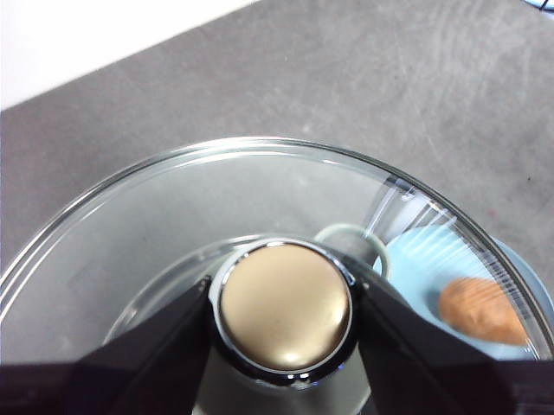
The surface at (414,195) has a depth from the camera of 20.2 centimeters.
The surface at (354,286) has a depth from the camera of 11.7 centimeters.
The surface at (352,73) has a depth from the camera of 64.4 centimeters.
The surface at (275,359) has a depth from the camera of 9.9 centimeters.
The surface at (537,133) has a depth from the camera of 59.5 centimeters.
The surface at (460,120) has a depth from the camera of 60.1 centimeters.
